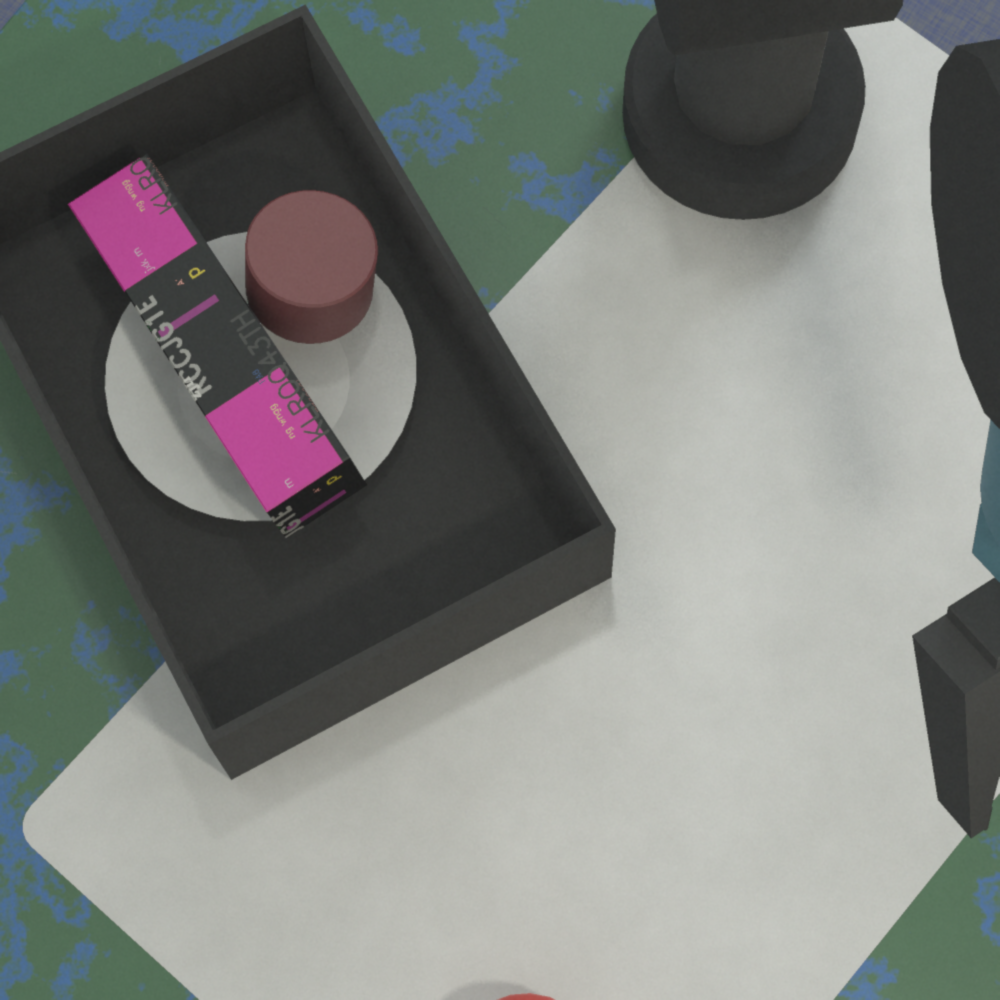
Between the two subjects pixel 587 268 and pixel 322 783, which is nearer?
pixel 322 783

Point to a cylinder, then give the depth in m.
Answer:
(310, 266), 1.058 m

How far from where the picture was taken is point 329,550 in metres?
1.08

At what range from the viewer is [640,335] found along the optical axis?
1.12 m

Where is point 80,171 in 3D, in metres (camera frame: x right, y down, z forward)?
(-0.204, -0.159, 1.115)

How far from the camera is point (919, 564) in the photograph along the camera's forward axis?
1078mm

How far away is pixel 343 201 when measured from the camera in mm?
1072

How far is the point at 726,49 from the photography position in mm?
1032

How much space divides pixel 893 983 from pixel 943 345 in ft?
1.01

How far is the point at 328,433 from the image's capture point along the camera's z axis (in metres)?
1.03

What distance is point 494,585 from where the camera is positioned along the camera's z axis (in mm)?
1001

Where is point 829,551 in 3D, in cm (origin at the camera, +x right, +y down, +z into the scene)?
(15.5, 2.4, 108.1)

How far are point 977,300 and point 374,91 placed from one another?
669 mm

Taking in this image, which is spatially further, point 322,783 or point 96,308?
point 96,308

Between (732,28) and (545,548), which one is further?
(545,548)

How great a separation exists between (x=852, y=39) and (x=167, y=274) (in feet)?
1.22

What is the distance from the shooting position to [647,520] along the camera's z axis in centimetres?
108.8

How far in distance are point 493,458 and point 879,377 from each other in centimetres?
19.1
